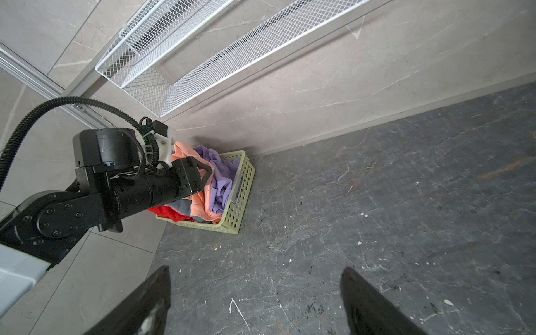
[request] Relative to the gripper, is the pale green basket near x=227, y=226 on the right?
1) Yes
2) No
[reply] 2) No
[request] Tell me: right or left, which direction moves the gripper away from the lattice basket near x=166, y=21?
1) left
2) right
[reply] 2) right
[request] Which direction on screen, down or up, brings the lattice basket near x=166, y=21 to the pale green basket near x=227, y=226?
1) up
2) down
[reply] 2) down
